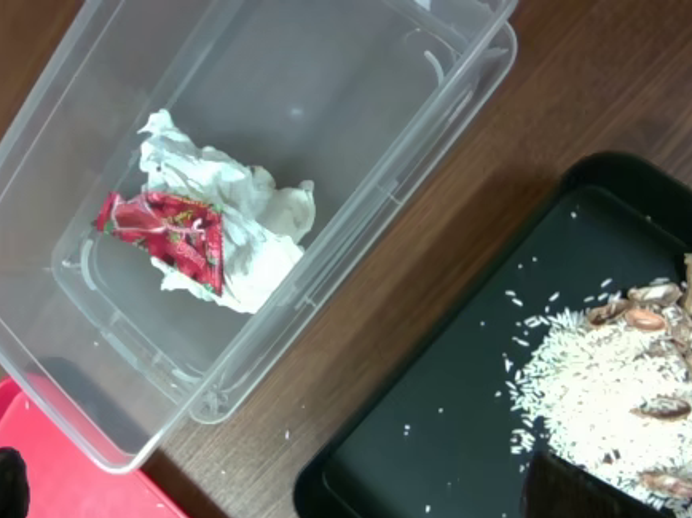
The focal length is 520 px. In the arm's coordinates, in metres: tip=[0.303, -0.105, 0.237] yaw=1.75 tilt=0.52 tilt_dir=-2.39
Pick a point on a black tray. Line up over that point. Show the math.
Black tray: at (617, 228)
Going straight down, the gripper lands at: (391, 342)
Error right in the picture ≈ 0.124 m
Error up in the picture ≈ 0.068 m
Picture right, in the arm's axes = (cos(yaw), sin(yaw)) = (cos(1.75), sin(1.75)) = (-0.178, 0.984)
Picture up, in the arm's axes = (-sin(yaw), cos(yaw)) = (-0.984, -0.178)
Move = error right × picture right + error up × picture up = 0.124 × (-0.178, 0.984) + 0.068 × (-0.984, -0.178) = (-0.089, 0.110) m
Goal = tip + move = (0.303, -0.105) + (-0.089, 0.110) = (0.214, 0.005) m
Length of the move = √((-0.089)² + 0.110²) = 0.141 m
Lined up to begin with (within 0.02 m)? 0.141 ≥ 0.02, so no
